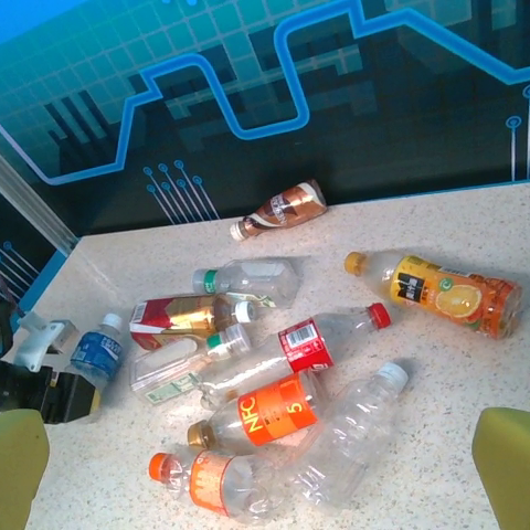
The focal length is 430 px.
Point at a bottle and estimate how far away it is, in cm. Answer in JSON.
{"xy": [485, 304], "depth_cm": 43.4}
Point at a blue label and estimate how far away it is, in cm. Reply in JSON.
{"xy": [97, 352], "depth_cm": 61.4}
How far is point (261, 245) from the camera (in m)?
0.73
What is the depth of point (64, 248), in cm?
103.5
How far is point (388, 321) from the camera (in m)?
0.50
